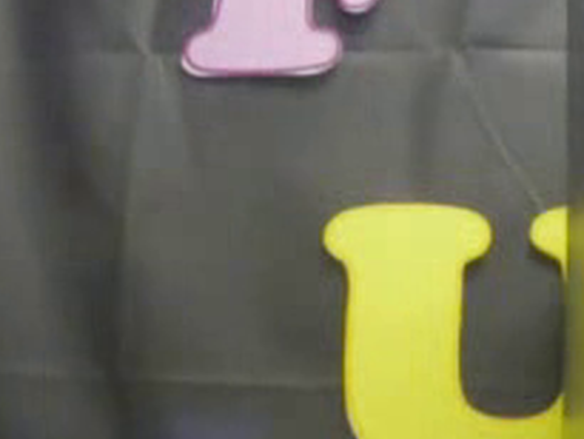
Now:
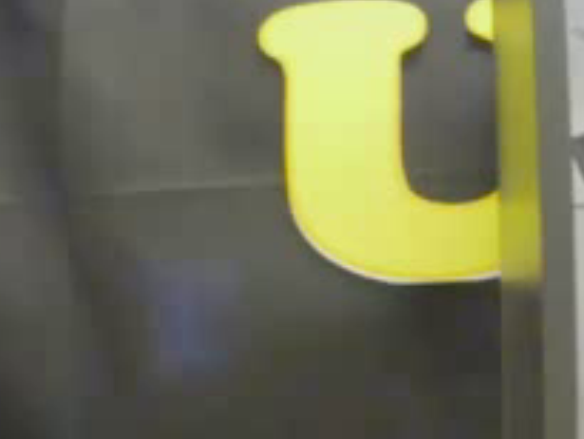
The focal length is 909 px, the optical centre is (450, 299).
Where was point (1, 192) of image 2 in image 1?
[54, 362]
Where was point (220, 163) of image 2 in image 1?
[277, 361]
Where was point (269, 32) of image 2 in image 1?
[333, 231]
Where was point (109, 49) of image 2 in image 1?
[173, 229]
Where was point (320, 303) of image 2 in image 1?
out of view
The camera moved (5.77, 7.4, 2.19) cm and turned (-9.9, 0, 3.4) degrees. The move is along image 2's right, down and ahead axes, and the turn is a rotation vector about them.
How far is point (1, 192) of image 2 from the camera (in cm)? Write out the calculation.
In image 1: (54, 362)
Lens distortion: too large to triangulate
Estimated depth ≈ 87.3 cm
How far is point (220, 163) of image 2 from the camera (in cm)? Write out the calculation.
In image 1: (277, 361)
Lens distortion: too large to triangulate
Estimated depth ≈ 88.6 cm
